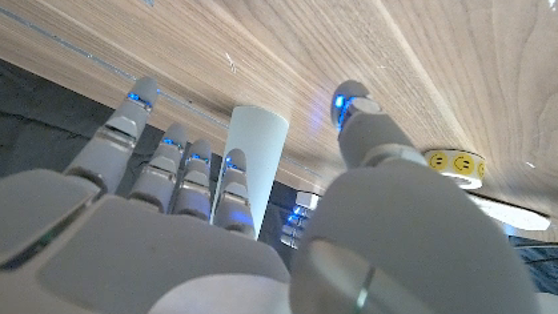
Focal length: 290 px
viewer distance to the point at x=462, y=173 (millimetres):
378
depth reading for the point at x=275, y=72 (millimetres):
304
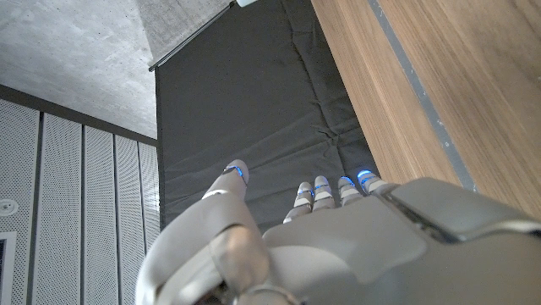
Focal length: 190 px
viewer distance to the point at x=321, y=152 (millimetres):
602
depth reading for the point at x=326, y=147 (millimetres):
596
